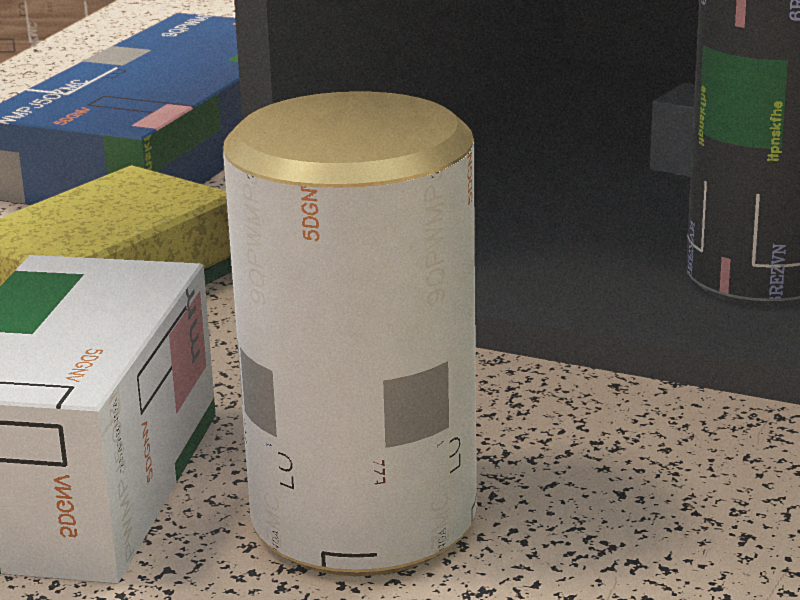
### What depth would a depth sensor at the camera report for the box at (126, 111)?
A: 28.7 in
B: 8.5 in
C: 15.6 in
A

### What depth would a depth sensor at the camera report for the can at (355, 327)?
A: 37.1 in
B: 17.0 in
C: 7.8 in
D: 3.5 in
B

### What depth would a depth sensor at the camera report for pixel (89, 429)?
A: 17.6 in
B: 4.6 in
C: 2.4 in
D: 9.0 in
A

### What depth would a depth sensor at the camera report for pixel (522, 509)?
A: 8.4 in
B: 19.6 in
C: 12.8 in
B

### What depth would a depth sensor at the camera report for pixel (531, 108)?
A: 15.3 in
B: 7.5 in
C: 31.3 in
C

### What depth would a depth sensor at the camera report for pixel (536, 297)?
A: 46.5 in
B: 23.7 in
B

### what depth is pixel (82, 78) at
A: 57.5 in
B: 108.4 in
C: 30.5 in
C

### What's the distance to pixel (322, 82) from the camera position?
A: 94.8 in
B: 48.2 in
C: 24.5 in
C

